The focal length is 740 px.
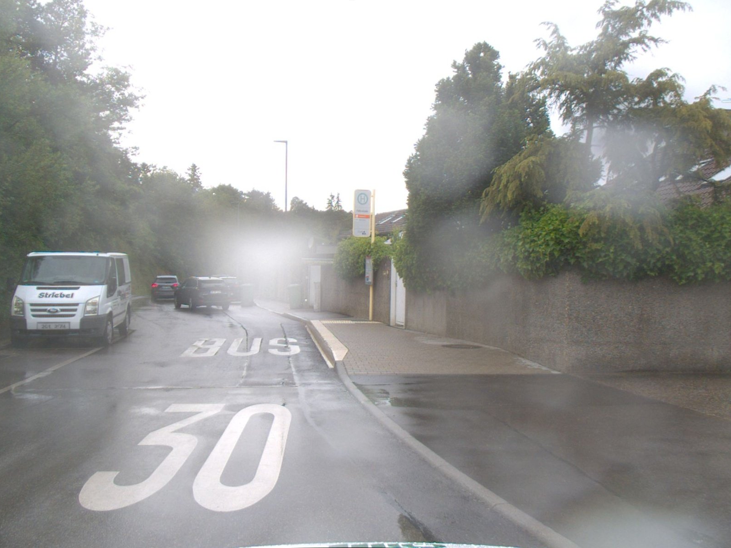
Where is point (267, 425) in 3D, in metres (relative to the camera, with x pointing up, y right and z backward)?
(-1.46, -1.00, -7.45)

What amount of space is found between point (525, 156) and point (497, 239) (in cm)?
190

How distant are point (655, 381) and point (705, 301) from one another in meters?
1.91

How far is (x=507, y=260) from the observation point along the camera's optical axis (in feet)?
41.6

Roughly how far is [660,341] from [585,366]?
1272 mm

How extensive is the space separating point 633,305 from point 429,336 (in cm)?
505

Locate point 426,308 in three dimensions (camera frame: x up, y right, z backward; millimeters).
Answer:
(-790, 1437, -17520)

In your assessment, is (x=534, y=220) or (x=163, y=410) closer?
(x=163, y=410)

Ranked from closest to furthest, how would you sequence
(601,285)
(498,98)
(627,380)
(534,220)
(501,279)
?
(627,380) < (601,285) < (534,220) < (501,279) < (498,98)

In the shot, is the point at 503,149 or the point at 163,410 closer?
the point at 163,410

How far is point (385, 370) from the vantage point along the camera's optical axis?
11.2 m

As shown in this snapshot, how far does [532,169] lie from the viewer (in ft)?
38.7

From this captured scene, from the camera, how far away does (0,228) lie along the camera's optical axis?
17.4m

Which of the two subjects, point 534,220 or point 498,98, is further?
point 498,98

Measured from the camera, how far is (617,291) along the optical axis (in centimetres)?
1145

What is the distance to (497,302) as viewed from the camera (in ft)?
45.1

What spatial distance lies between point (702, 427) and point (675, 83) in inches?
249

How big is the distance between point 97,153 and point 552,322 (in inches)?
899

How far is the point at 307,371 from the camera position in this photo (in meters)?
11.4

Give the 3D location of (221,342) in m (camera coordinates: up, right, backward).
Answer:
(-1.43, -3.14, -16.01)

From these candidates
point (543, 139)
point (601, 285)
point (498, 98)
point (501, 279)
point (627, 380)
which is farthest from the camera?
point (498, 98)

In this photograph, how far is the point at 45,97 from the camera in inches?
802

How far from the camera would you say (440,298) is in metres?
16.6
